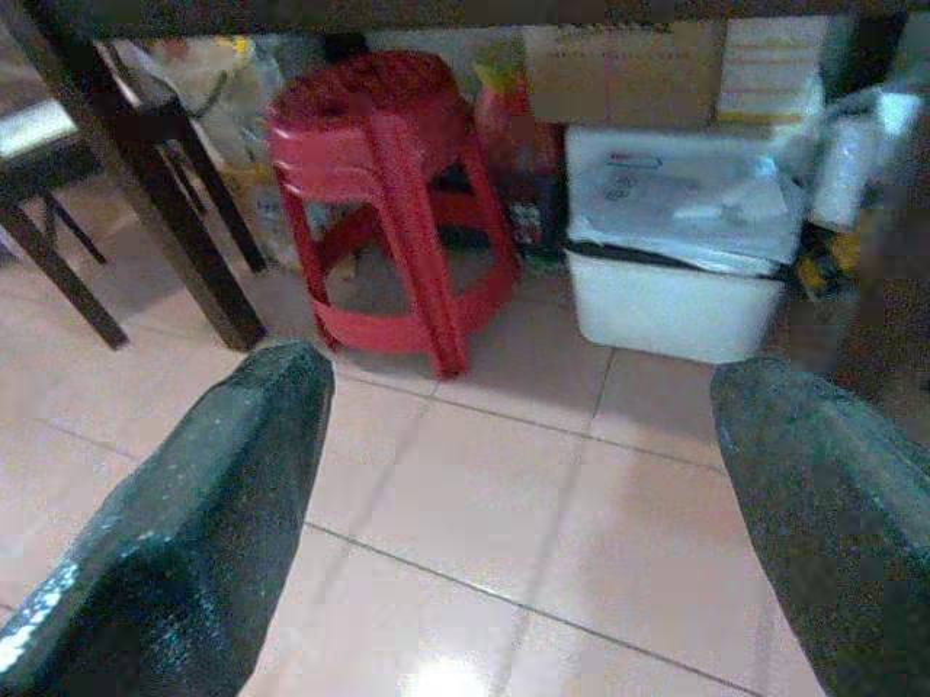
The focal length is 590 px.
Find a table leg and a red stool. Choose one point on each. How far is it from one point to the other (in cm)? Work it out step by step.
Table leg: at (15, 221), depth ≈ 106.8 cm
Red stool: at (366, 129), depth ≈ 79.8 cm
Offset in the image plane ≈ 68.7 cm
Depth offset = 106.8 - 79.8 = 27.0 cm
Straight-line distance = √(offset in the image plane² + depth offset²) = √(68.7² + 27.0²) = 73.8 cm
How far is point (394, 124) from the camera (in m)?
0.80
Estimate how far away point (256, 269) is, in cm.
140.0
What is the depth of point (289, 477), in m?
0.08
